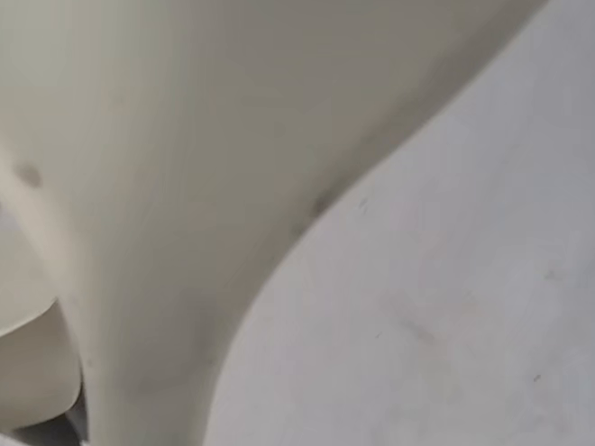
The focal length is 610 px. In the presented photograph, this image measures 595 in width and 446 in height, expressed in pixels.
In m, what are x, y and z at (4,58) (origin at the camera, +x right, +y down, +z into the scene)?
(-0.025, -0.013, 0.049)

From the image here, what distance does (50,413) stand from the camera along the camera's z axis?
0.978 ft

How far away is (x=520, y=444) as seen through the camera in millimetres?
250

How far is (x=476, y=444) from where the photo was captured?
259mm

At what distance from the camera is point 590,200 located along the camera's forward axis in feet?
0.81

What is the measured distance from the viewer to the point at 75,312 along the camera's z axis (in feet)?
0.21

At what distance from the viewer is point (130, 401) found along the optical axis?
68mm

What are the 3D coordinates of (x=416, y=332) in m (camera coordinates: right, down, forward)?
(0.047, 0.045, 0.277)

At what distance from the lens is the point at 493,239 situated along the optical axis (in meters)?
0.26

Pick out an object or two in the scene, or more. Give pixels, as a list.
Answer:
- spatula (184, 51)

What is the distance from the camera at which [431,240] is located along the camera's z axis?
277mm
